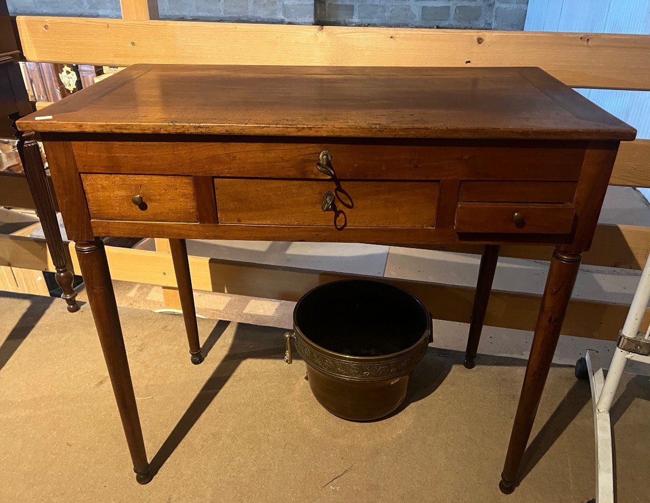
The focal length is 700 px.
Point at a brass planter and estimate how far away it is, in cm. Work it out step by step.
Pixel: (360, 344)
Edge pixels: (355, 279), (365, 419)
Span in the image = √((365 − 355)² + (419 − 279)²) = 140 px
True span ≈ 25.0 cm
Depth = focal length × true span / span in the image = 700 × 25.0 / 140 = 125.0 cm
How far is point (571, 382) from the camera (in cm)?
132.9
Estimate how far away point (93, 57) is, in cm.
126.2
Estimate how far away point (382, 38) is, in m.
1.20
